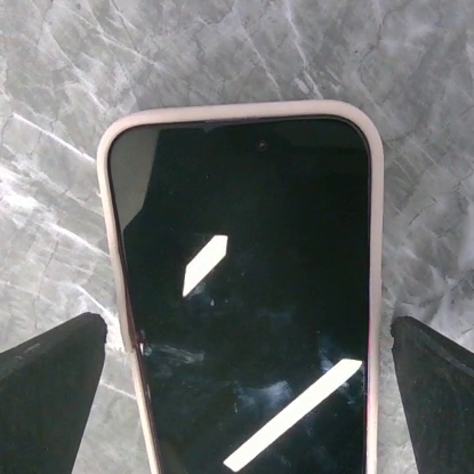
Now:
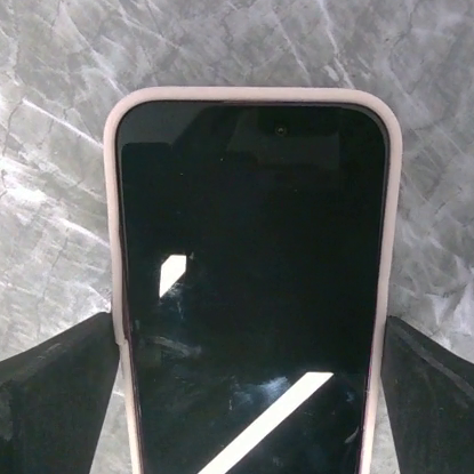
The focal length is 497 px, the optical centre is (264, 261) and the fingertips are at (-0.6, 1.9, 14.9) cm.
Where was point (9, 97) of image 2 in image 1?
[1, 111]
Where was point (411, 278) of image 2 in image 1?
[386, 287]
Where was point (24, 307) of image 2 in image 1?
[22, 304]
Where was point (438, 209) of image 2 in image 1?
[412, 220]
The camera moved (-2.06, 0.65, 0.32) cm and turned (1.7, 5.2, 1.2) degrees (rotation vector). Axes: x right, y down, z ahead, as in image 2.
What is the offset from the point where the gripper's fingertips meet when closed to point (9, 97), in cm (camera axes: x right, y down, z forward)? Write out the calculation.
Match in image 1: (1, 111)
Lens distortion: small
Without the rotation = (1, 111) rotated by (-1.7, -5.2, -1.2) degrees = (-60, 125)
Disparity in x = -60 - 9 = -69 px
Pixels from centre = -60 - 264 = -324 px
Depth = (focal length · move right - pixels from centre · move ahead) / disparity = (497 · (-2.06) - (-324) · 0.32) / (-69) = (-1023.82 - (-103.68)) / (-69) = -920.14 / (-69) = 13.3 cm
Right of the camera = (x - centre x) · depth / focal length = (9 - 264) · 13.3 / 497 = -6.8 cm
Down from the camera = (y - centre y) · depth / focal length = (97 - 261) · 13.3 / 497 = -4.4 cm
From the fingertips = (right, down, depth) - fingertips = (-6.8, -4.4, 13.3) - (-0.6, 1.9, 14.9) = (-6.2, -6.3, -1.6) cm
Between the fingers? no
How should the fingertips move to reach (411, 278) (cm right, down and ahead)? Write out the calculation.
Match in image 1: (386, 287)
Lens distortion: small
Without the rotation = (386, 287) rotated by (-1.7, -5.2, -1.2) degrees = (340, 299)
Disparity in x = 340 - 411 = -71 px
Pixels from centre = 340 - 264 = 76 px
Depth = (focal length · move right - pixels from centre · move ahead) / disparity = (497 · (-2.06) - 76 · 0.32) / (-71) = (-1023.82 - 24.32) / (-71) = -1048.14 / (-71) = 14.8 cm
Right of the camera = (x - centre x) · depth / focal length = (411 - 264) · 14.8 / 497 = 4.4 cm
Down from the camera = (y - centre y) · depth / focal length = (278 - 261) · 14.8 / 497 = 0.5 cm
From the fingertips = (right, down, depth) - fingertips = (4.4, 0.5, 14.8) - (-0.6, 1.9, 14.9) = (5.0, -1.4, -0.1) cm
Between the fingers? maybe
